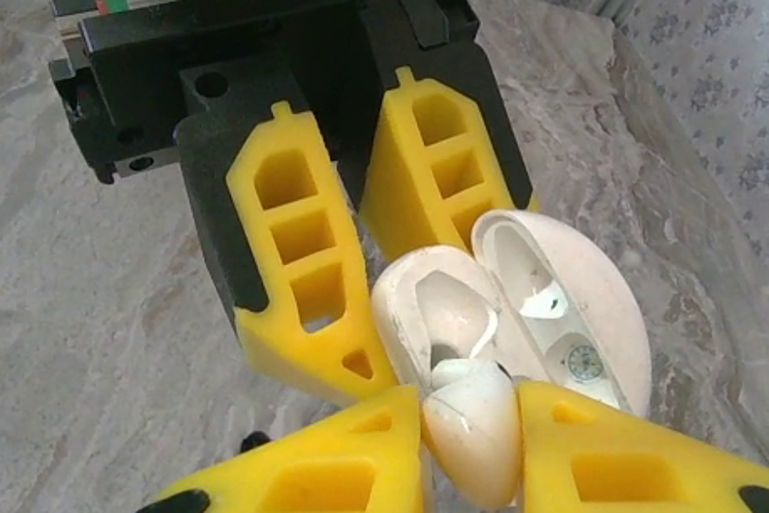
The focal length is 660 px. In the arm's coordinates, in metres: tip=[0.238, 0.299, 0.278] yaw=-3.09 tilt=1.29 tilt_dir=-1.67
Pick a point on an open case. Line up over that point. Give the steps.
Open case: pixel (433, 305)
Where the gripper would land: (473, 419)
Gap right in the picture ≈ -0.002 m
Gap up in the picture ≈ 0.027 m
Picture right, in the arm's axes = (cos(yaw), sin(yaw)) = (cos(-3.09), sin(-3.09)) = (-0.999, -0.052)
Picture up, in the arm's axes = (-sin(yaw), cos(yaw)) = (0.052, -0.999)
Move = gap right × picture right + gap up × picture up = -0.002 × (-0.999, -0.052) + 0.027 × (0.052, -0.999) = (0.003, -0.027) m
New position = tip + move = (0.238, 0.299) + (0.003, -0.027) = (0.241, 0.272) m
Distance to move = √(0.003² + (-0.027)²) = 0.027 m
Lined up to begin with (within 0.02 m)? 0.027 ≥ 0.02, so no
